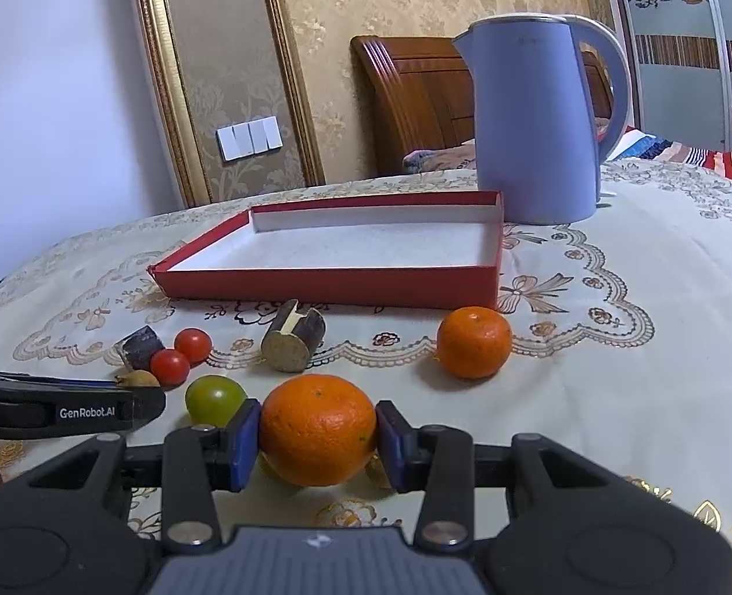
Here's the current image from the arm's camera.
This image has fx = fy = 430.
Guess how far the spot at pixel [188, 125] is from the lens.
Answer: Approx. 97.9 cm
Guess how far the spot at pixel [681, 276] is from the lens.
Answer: Approx. 30.2 cm
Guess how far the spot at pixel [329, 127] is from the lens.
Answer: Approx. 128.0 cm
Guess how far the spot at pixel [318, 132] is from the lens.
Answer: Approx. 126.3 cm
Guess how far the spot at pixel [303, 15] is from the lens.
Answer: Approx. 112.4 cm
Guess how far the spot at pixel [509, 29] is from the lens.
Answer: Approx. 38.1 cm
